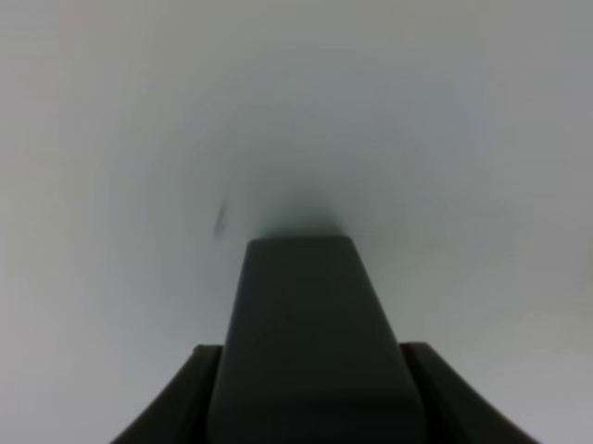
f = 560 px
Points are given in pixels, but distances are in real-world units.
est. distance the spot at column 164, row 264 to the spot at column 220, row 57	2.6 in
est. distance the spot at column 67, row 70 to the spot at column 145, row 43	0.9 in
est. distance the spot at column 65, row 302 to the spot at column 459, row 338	5.0 in
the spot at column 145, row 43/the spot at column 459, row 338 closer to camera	The spot at column 145, row 43
